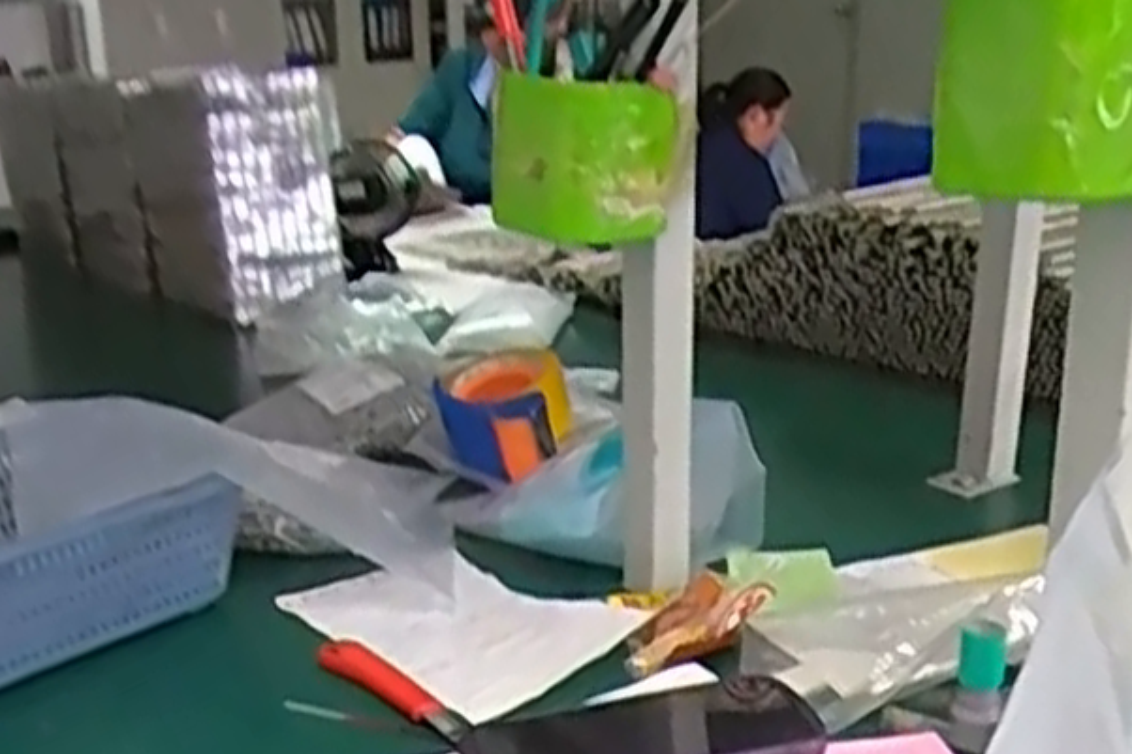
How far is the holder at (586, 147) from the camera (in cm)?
71.2
